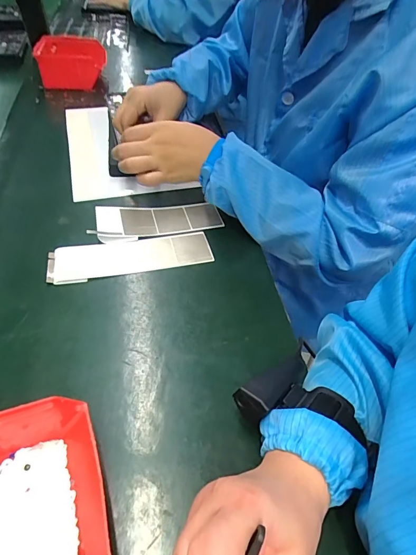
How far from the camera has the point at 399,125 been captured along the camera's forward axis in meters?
0.369

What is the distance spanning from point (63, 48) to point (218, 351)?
2.298 feet

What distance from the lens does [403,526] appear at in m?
0.197

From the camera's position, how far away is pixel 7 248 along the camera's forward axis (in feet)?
1.489

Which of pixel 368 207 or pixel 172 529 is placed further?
pixel 368 207

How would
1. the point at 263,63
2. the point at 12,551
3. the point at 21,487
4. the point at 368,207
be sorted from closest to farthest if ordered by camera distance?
1. the point at 12,551
2. the point at 21,487
3. the point at 368,207
4. the point at 263,63

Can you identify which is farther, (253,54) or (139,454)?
(253,54)

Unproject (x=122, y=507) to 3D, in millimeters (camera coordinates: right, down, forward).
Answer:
(-66, 178, 282)

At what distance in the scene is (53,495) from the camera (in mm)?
274

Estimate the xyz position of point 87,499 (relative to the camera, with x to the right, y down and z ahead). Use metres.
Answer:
(-0.090, 0.166, 0.272)

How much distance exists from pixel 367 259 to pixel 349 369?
0.579 feet

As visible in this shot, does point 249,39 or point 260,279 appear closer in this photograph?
point 260,279

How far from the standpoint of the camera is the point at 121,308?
406mm

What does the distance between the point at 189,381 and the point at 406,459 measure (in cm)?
19.8

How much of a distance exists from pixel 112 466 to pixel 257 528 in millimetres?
152

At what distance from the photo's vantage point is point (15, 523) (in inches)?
10.33

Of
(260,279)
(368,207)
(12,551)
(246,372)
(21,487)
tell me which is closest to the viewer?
(12,551)

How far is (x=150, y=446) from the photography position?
1.017ft

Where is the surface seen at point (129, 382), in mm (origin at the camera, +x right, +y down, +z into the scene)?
(-76, 101, 350)

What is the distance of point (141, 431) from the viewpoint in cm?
31.8

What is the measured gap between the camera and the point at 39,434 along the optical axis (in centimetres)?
30.5

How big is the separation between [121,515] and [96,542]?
2.7cm

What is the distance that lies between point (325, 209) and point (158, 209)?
22.6 centimetres
